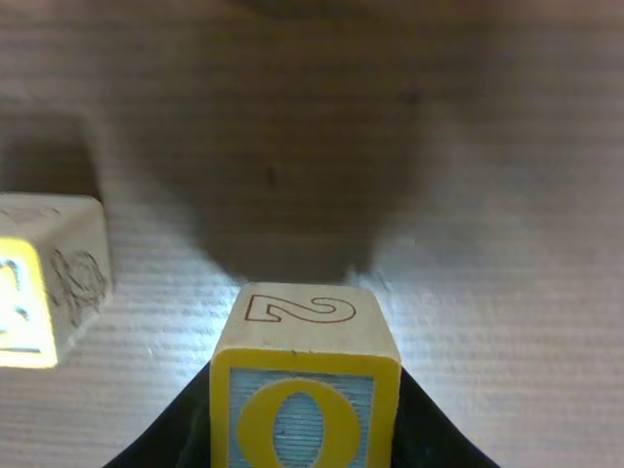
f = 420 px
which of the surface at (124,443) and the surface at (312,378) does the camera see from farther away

The surface at (124,443)

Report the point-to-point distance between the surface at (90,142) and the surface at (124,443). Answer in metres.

0.097 metres

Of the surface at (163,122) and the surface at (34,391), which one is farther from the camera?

The surface at (34,391)

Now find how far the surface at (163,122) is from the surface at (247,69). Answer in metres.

0.024 metres

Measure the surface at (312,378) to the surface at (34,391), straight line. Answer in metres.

0.108 metres

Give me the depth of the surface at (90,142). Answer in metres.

0.102 metres

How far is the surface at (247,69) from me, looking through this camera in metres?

0.097 metres

